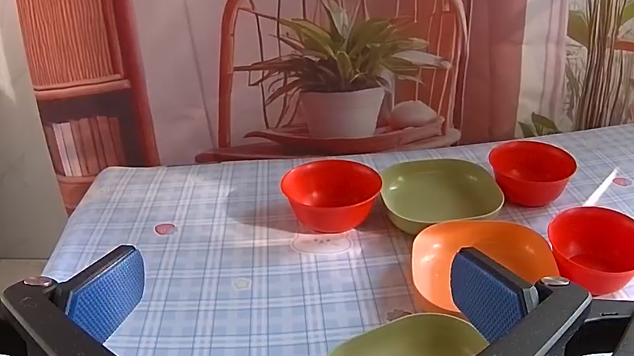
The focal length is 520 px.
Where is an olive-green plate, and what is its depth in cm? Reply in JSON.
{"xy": [413, 352], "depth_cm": 39.8}
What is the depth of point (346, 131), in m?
0.877
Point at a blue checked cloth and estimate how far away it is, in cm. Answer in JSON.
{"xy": [249, 299], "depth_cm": 49.2}
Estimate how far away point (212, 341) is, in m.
0.439
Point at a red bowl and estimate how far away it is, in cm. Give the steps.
Location: (329, 187)
Opposite edges: (286, 195), (377, 195)
Size in pixels = 377 - 286 = 91 px
Real size ≈ 10.8 cm
Distance from the camera = focal length × real size / size in pixels = 520 × 10.8 / 91 = 61.7 cm
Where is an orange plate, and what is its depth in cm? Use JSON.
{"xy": [509, 243], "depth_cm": 51.3}
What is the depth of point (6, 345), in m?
0.084
